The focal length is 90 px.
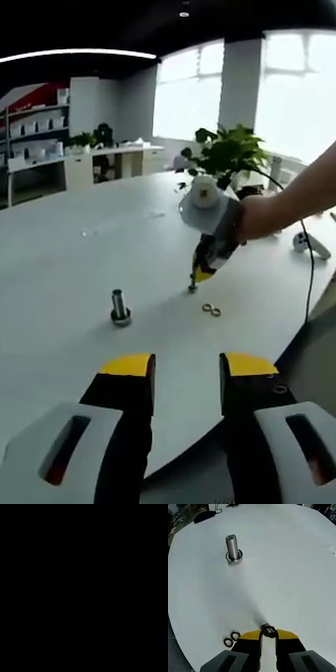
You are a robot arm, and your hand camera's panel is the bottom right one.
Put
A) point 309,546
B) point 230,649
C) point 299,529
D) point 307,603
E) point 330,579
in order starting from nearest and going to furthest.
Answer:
point 230,649 → point 307,603 → point 330,579 → point 309,546 → point 299,529

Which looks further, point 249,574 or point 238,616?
point 249,574

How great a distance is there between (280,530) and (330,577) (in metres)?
0.212

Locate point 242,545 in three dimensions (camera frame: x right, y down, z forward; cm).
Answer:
(-2.7, -10.6, 20.3)

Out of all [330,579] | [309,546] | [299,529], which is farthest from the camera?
[299,529]

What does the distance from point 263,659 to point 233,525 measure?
36.1 centimetres

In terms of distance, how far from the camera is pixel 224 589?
16.6 cm

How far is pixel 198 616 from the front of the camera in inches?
5.86

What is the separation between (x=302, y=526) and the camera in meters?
0.258

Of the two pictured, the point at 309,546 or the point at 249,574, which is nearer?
the point at 249,574

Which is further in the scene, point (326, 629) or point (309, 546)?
point (309, 546)

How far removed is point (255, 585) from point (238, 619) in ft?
0.231

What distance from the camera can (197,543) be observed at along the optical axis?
0.690ft

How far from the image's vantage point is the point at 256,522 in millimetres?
242

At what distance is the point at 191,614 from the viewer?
149mm

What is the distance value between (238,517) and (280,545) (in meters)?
0.206

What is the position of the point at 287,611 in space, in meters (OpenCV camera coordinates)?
(0.066, 0.045, 0.155)

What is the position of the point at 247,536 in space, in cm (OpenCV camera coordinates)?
(-1.6, -13.9, 21.4)

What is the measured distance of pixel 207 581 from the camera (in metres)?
0.172

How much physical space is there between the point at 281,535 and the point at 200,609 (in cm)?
28.2

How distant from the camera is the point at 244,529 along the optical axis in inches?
8.90

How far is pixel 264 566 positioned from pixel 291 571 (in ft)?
0.198

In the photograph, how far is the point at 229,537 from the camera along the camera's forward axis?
0.126m
